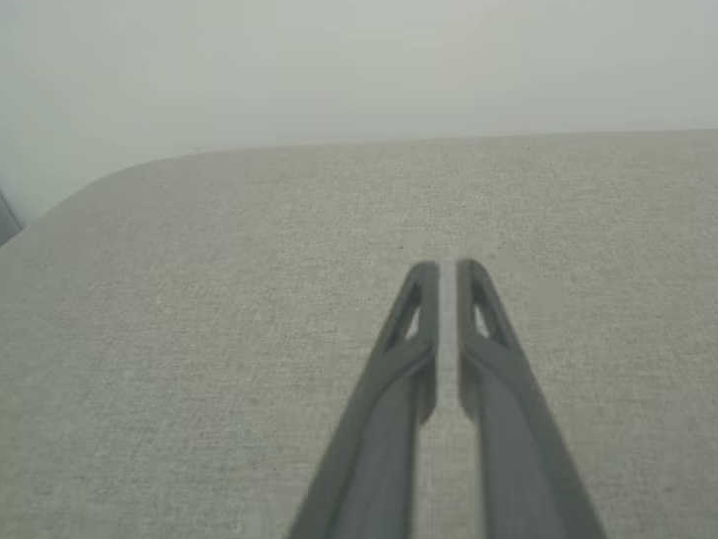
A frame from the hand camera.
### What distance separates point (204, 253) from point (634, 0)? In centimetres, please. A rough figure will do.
54 centimetres

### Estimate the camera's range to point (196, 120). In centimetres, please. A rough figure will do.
71 centimetres

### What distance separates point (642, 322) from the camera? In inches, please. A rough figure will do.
9 inches

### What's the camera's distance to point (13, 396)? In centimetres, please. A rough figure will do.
28 centimetres

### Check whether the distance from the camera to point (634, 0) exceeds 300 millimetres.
yes

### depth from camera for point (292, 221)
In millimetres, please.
364 millimetres

